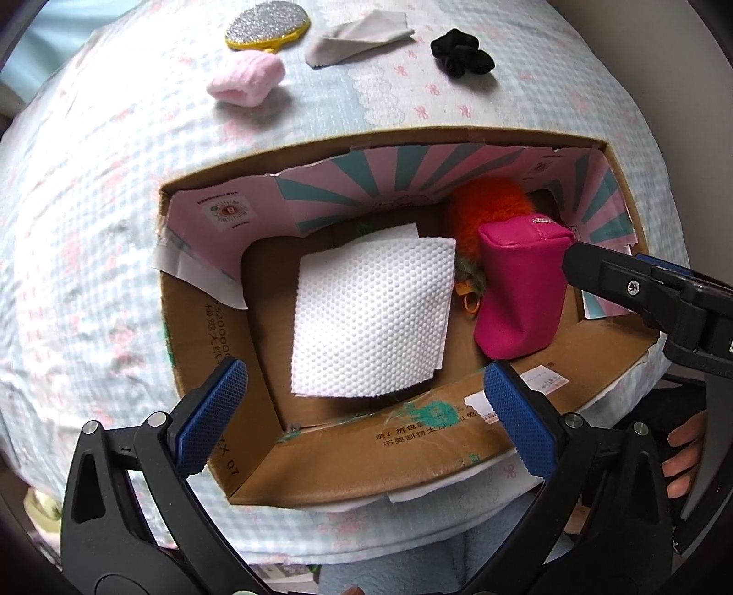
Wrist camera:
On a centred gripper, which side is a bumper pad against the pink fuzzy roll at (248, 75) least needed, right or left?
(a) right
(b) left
a

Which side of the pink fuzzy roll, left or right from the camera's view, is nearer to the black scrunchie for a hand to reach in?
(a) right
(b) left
a

